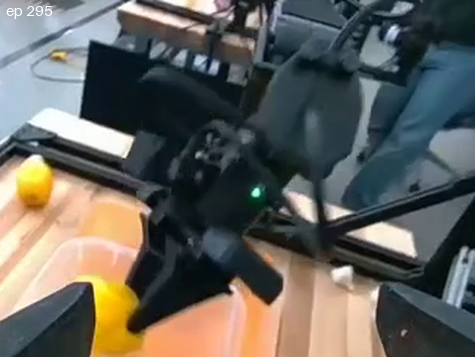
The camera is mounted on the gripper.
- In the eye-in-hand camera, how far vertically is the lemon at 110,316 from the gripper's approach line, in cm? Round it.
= 13 down
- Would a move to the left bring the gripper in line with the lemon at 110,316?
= Yes
